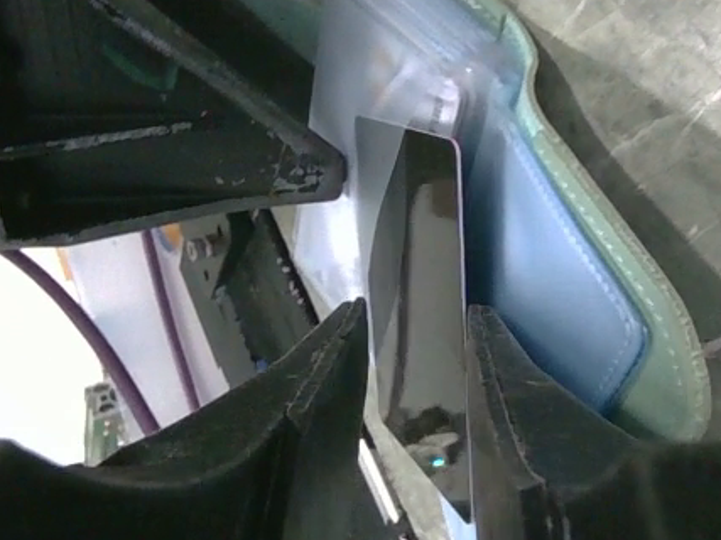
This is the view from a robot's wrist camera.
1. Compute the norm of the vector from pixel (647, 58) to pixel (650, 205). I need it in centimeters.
2.7 cm
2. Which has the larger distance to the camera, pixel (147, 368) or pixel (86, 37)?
pixel (147, 368)
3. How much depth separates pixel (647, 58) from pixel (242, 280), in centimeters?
22.2 cm
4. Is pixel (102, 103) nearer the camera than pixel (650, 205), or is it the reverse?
pixel (650, 205)
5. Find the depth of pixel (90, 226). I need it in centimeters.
18.0 cm
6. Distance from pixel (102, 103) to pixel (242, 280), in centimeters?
18.4 cm
